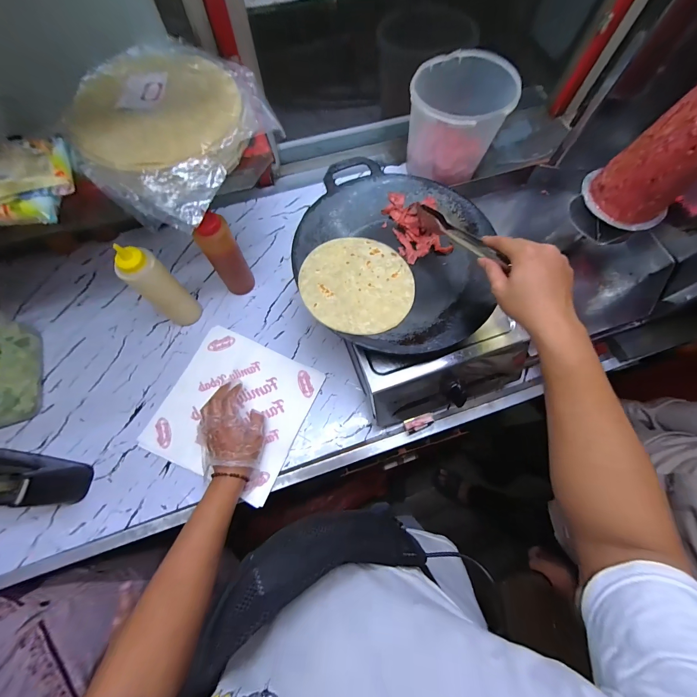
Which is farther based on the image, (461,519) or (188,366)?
(461,519)

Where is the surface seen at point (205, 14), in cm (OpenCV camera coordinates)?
(-21.6, -50.5, 45.9)

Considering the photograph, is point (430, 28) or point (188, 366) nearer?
point (188, 366)

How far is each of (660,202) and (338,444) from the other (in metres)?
0.640

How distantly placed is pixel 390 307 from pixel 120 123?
41.6 cm

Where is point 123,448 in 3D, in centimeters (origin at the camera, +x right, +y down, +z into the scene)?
(-40.2, 17.8, 54.2)

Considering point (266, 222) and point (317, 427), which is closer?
point (317, 427)

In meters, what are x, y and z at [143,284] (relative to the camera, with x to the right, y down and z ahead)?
(-0.319, -0.099, 0.472)

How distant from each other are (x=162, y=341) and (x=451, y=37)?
914 mm

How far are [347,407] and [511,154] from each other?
0.784 m

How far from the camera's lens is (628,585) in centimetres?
25.1

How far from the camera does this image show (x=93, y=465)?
1.735 ft

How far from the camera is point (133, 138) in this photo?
0.367m

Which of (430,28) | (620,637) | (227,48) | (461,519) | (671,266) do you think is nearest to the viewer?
(620,637)

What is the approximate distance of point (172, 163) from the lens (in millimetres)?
369

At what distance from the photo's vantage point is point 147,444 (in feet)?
1.771

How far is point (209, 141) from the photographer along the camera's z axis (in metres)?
0.378

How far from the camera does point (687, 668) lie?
19.7 cm

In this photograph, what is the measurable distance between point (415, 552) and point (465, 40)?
1.010m

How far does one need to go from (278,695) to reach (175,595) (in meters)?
0.195

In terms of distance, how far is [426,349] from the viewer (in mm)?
435

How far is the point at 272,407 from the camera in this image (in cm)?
55.8

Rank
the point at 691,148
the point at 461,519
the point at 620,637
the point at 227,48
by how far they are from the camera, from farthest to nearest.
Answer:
1. the point at 461,519
2. the point at 227,48
3. the point at 691,148
4. the point at 620,637
